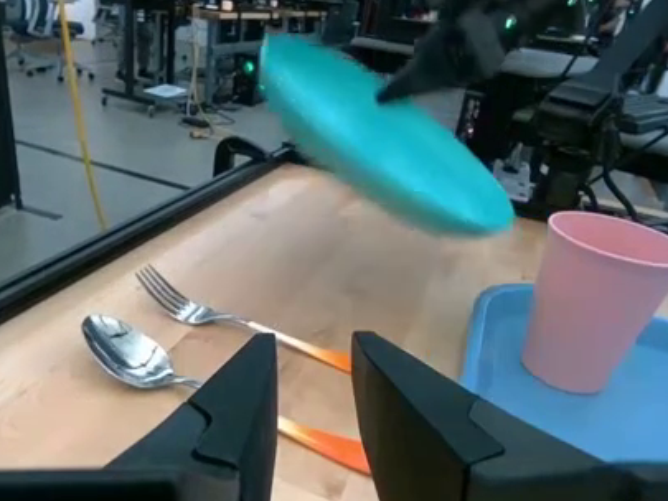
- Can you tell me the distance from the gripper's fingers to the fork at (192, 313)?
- 30.4 cm
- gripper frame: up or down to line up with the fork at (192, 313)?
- down
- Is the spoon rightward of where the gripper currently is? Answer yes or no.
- no
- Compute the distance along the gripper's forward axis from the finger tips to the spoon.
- 19.3 cm
